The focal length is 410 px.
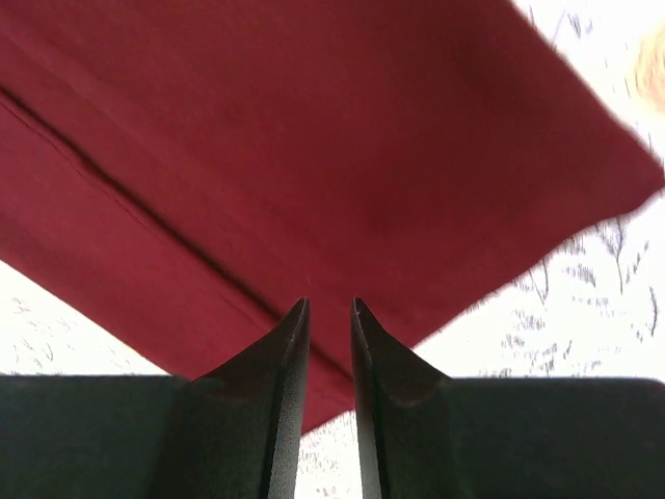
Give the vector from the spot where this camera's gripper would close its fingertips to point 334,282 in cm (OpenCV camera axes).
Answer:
(0.2, -0.5, 5.3)

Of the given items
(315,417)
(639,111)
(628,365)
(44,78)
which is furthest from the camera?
(315,417)

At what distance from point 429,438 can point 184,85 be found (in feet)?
0.55

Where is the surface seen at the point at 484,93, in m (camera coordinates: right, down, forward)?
(0.054, -0.058, 0.145)

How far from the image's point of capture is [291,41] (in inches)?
5.86

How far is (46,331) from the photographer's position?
0.876ft

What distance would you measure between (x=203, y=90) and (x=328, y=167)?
6.0 centimetres

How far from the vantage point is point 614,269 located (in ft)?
0.55

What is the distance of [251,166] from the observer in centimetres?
17.9

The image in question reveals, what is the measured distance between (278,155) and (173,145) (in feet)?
0.16

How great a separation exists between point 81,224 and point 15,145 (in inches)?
1.80

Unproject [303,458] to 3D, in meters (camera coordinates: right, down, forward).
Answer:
(-0.020, 0.144, 0.287)

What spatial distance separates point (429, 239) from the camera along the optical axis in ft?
0.59

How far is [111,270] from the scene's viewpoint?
0.736 feet

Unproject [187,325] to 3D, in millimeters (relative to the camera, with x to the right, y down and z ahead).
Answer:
(-84, 41, 235)

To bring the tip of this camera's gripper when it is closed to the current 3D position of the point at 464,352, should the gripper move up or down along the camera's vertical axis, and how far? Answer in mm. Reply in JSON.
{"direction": "down", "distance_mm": 31}

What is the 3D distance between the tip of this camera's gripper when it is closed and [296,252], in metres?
0.06

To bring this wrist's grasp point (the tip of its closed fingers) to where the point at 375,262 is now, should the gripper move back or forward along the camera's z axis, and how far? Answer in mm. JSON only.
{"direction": "forward", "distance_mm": 43}

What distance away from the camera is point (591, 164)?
5.89 inches

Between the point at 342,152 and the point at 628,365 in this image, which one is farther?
the point at 628,365

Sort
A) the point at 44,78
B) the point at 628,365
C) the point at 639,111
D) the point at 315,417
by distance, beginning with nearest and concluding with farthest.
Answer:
the point at 639,111, the point at 44,78, the point at 628,365, the point at 315,417

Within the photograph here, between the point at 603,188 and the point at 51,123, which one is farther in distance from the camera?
the point at 51,123

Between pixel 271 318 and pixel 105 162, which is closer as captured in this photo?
pixel 105 162

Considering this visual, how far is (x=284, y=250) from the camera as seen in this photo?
0.651 feet

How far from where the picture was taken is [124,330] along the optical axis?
24.8cm

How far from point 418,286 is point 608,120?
0.10 metres

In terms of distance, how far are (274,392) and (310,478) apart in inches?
10.51
